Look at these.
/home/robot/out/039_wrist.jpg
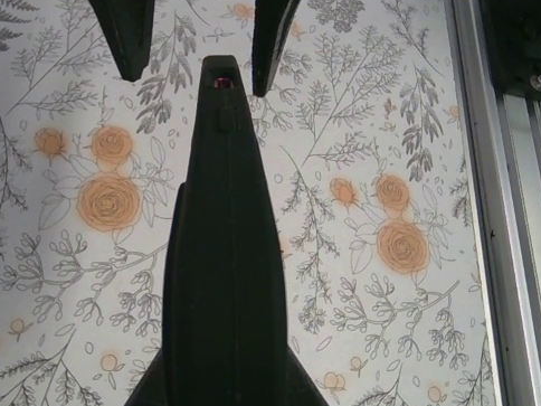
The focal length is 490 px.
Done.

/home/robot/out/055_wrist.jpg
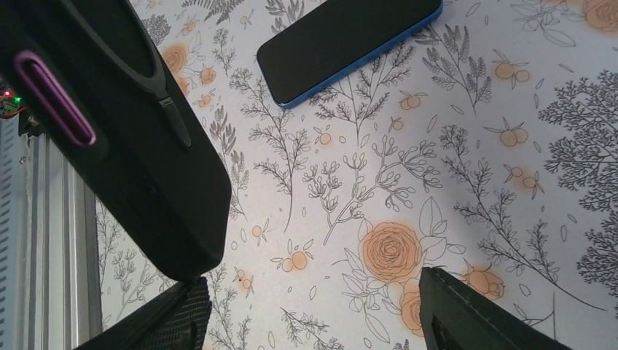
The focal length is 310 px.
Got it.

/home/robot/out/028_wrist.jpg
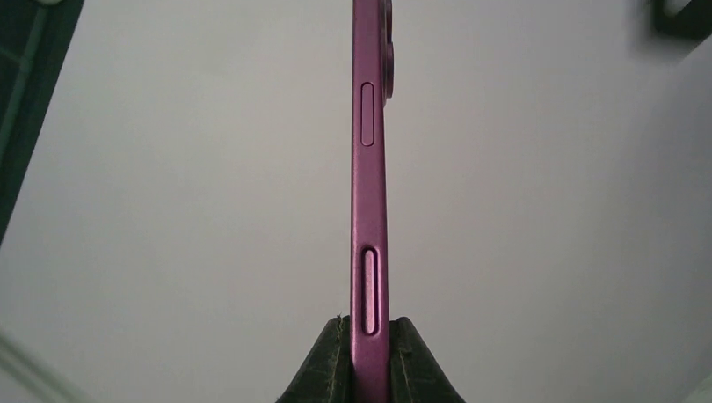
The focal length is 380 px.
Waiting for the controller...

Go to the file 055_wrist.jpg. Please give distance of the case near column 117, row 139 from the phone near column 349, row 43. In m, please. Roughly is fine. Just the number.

0.22

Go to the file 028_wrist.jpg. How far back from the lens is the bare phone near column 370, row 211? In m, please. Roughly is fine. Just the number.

0.08

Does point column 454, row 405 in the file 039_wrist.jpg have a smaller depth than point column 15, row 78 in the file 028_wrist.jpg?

Yes

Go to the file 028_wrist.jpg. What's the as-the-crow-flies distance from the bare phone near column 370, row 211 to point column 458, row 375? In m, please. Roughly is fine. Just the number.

0.48

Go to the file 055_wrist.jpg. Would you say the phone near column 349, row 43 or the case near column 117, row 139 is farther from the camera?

phone

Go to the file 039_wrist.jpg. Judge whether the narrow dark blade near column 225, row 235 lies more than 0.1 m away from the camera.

No

